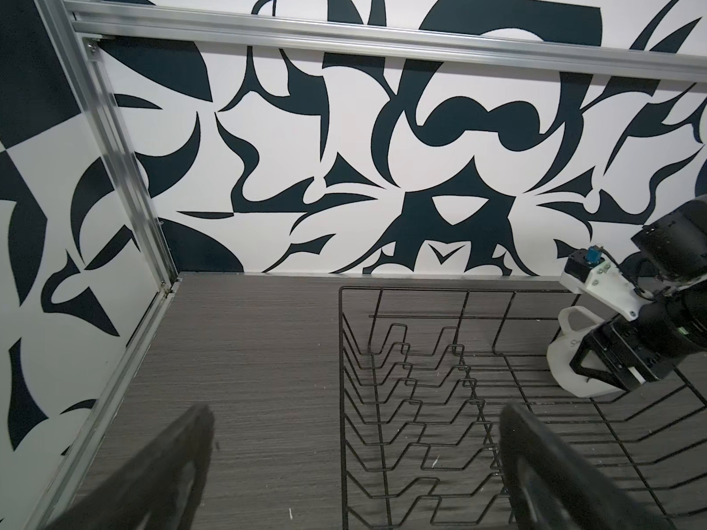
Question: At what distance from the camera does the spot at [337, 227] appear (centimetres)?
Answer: 61.0 centimetres

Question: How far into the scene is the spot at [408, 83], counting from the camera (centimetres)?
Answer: 46.1 centimetres

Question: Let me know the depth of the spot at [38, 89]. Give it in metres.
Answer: 0.353 metres

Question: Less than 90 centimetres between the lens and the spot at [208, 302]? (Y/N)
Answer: Y

